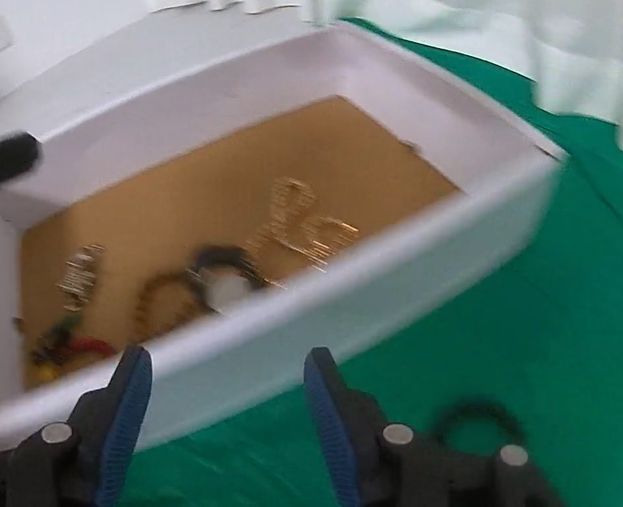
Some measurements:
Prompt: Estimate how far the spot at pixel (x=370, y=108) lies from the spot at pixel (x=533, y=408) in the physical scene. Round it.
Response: 37 cm.

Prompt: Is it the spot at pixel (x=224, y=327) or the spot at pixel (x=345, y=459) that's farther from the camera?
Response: The spot at pixel (x=224, y=327).

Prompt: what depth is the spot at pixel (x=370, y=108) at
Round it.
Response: 47 cm.

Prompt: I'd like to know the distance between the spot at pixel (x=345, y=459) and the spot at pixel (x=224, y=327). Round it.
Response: 14 cm.

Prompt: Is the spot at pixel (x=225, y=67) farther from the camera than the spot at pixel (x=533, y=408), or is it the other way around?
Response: The spot at pixel (x=225, y=67).

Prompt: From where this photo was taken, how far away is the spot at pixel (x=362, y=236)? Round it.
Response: 37 cm.

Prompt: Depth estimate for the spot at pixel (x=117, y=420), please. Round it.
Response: 8 cm.

